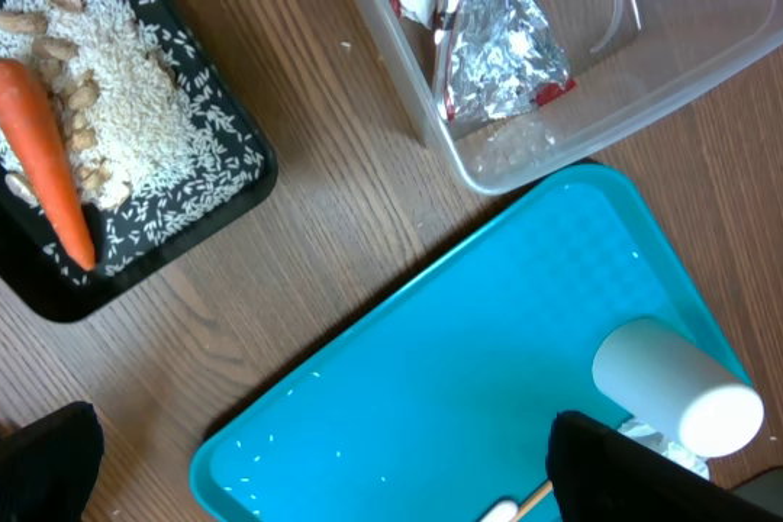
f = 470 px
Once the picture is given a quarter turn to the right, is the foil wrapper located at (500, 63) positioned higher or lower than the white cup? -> higher
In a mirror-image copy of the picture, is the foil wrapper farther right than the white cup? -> yes
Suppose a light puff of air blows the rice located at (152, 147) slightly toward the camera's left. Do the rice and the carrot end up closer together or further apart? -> closer together
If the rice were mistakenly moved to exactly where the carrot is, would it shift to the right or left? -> left
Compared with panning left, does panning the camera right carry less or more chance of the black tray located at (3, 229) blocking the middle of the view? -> less
